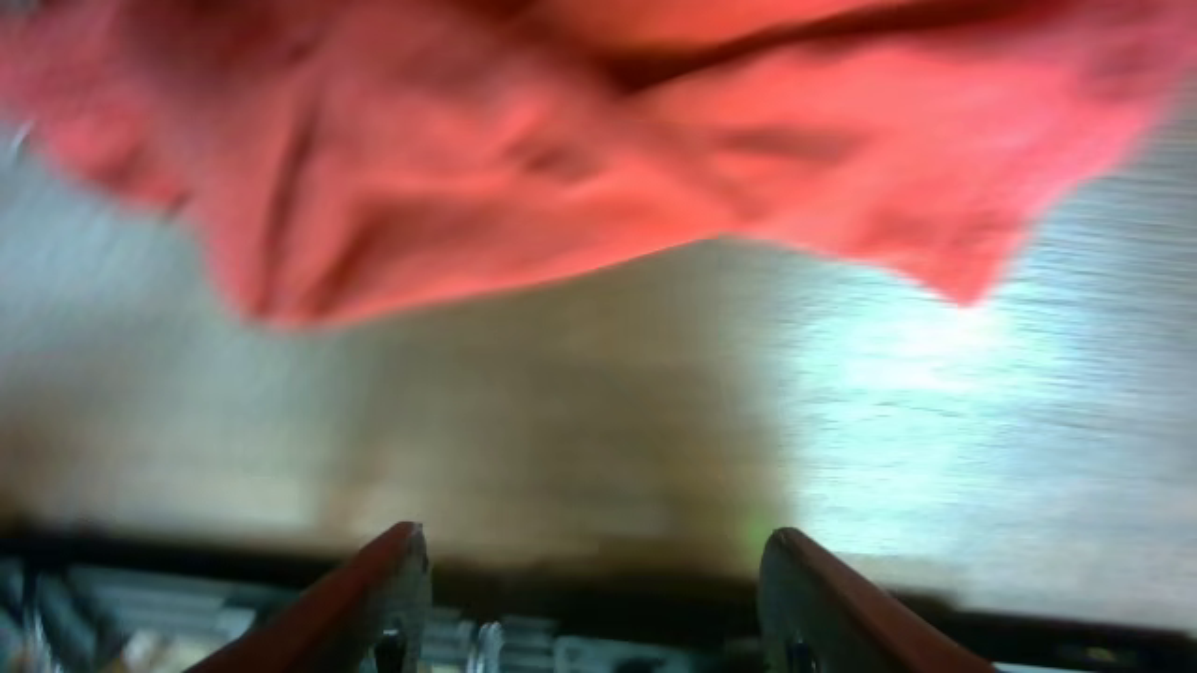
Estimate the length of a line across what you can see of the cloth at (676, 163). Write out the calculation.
Actual size ≈ 32.0 cm
Opposite edges: (57, 163), (1113, 163)
Apparent size = 1113 - 57 = 1056 px
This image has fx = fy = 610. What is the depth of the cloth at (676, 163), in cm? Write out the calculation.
Depth = focal length · actual size / apparent size = 610 · 32.0 / 1056 = 18.5 cm
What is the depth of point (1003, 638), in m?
0.284
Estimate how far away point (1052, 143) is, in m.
0.162
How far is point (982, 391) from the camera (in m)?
0.212
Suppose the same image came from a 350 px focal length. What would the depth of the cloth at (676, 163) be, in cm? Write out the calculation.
Depth = focal length · actual size / apparent size = 350 · 32.0 / 1056 = 10.6 cm
